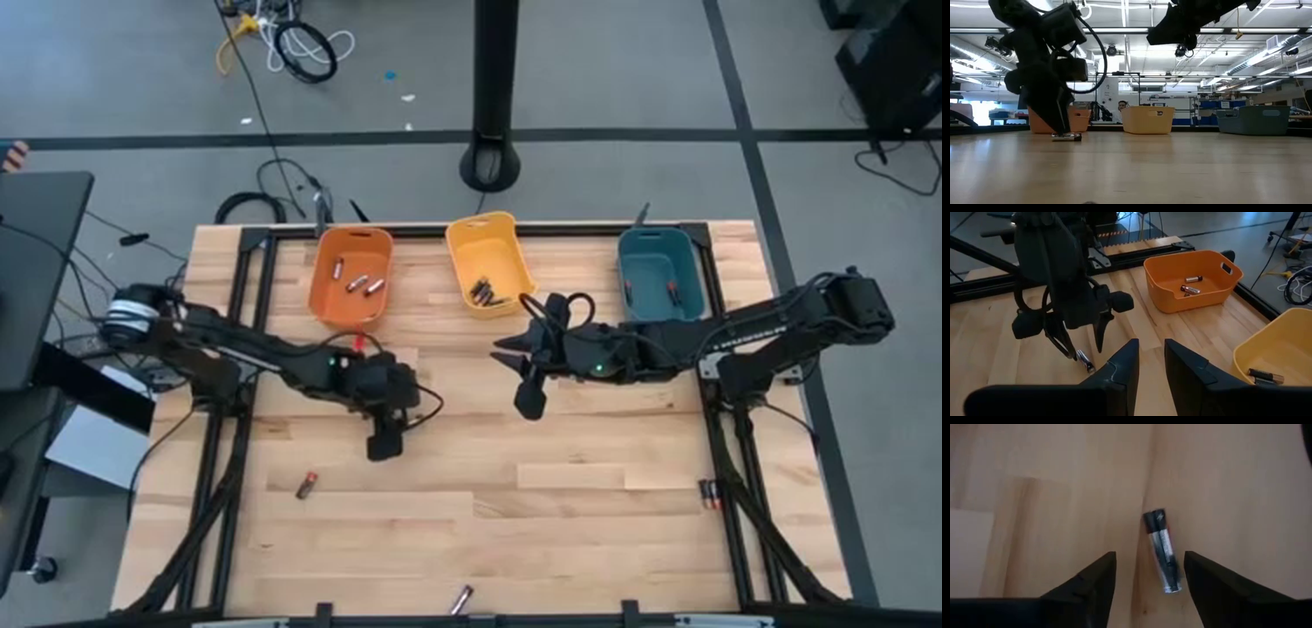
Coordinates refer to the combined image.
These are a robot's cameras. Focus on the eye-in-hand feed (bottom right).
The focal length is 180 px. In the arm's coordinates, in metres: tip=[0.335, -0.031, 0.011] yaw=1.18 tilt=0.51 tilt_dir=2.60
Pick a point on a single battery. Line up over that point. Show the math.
Single battery: pixel (1163, 550)
Where the gripper would land: (1145, 559)
Error right in the picture ≈ 0.012 m
Error up in the picture ≈ 0.006 m
Picture right, in the arm's axes = (cos(yaw), sin(yaw)) = (cos(1.18), sin(1.18)) = (0.381, 0.925)
Picture up, in the arm's axes = (-sin(yaw), cos(yaw)) = (-0.925, 0.381)
Move = error right × picture right + error up × picture up = 0.012 × (0.381, 0.925) + 0.006 × (-0.925, 0.381) = (-0.001, 0.013) m
Target = tip + move = (0.335, -0.031) + (-0.001, 0.013) = (0.334, -0.018) m
Distance to move = √((-0.001)² + 0.013²) = 0.013 m
Lined up to begin with (within 0.02 m)? 0.013 < 0.02, so yes
